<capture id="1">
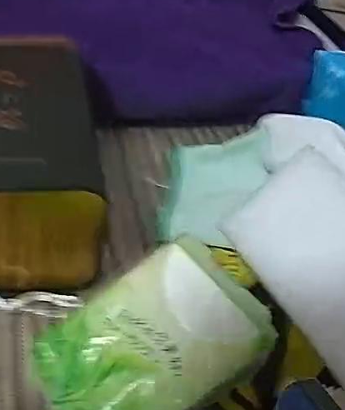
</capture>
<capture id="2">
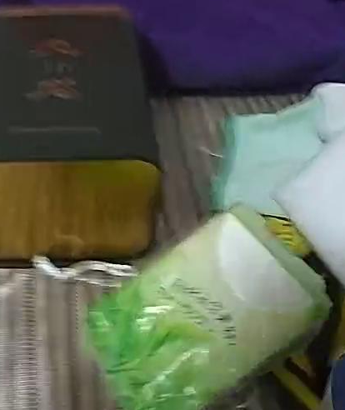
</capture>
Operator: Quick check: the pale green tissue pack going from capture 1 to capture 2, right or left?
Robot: Right
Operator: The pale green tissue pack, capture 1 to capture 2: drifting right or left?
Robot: Right
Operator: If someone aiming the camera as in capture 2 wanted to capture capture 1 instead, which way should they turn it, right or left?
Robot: Right
